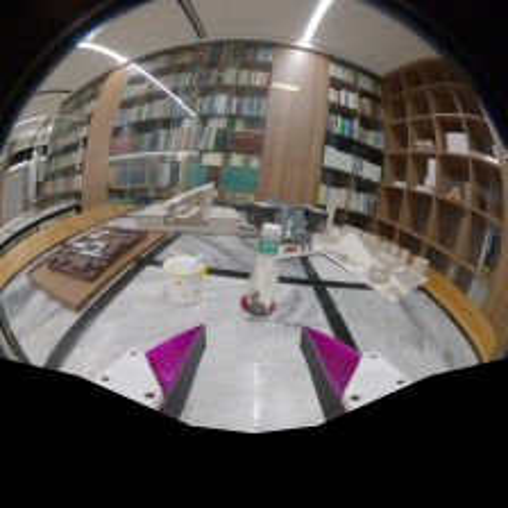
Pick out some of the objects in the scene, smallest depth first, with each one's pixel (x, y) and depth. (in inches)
- clear plastic bottle: [264, 277], 16.3 in
- white polka dot cup: [184, 289], 16.8 in
- white architectural model: [382, 266], 33.3 in
- white architectural model: [193, 209], 39.1 in
- wooden bookshelf: [189, 116], 77.3 in
- wooden bookshelf: [352, 162], 84.7 in
- green book: [196, 175], 89.8 in
- green book: [234, 178], 90.6 in

